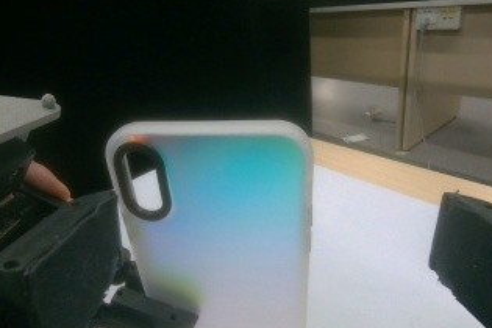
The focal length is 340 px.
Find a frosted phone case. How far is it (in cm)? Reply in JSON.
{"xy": [222, 244], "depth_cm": 13.3}
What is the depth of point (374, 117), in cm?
213.3
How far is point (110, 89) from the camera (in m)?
0.954
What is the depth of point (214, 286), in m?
0.144
